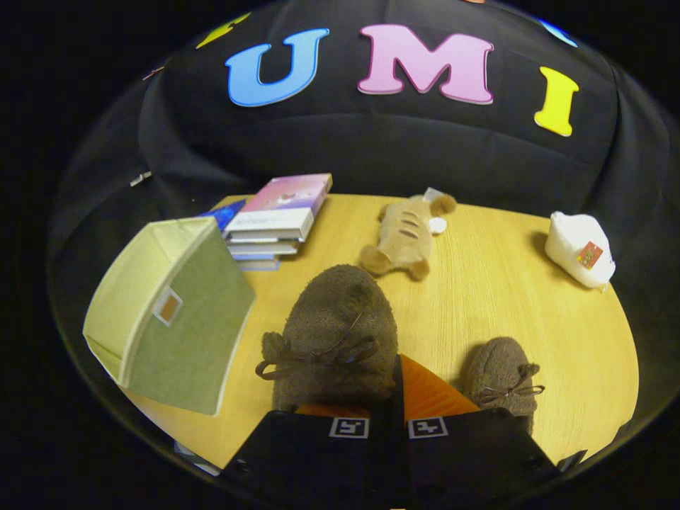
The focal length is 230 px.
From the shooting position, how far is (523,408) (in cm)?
11.2

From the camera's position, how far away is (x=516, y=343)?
0.625 feet

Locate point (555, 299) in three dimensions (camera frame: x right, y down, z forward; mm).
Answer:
(368, 87, 267)

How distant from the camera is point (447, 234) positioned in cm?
44.2

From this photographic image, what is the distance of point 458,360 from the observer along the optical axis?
0.804 feet

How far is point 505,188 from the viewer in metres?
0.53

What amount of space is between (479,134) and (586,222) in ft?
1.23

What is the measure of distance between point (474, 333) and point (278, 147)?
2.343 ft

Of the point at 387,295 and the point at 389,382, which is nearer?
the point at 389,382

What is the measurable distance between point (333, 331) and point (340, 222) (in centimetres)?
42.6

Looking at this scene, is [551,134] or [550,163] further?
[550,163]

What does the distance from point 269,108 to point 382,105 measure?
32.2 cm

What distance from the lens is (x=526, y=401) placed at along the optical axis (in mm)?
117

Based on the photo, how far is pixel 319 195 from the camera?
0.46 meters

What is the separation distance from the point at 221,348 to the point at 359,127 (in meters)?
0.62

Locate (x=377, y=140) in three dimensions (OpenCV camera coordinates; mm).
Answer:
(81, -348, 542)

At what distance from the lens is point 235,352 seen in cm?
30.4

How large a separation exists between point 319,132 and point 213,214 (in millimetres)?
369

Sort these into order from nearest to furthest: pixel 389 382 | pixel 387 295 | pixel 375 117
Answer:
pixel 389 382, pixel 387 295, pixel 375 117

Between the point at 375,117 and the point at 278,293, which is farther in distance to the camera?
the point at 375,117

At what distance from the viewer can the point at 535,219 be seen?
44.7 cm

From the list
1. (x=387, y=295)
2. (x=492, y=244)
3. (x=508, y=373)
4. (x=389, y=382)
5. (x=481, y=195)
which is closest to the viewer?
(x=389, y=382)

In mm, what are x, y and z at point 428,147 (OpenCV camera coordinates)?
(216, -329, 519)
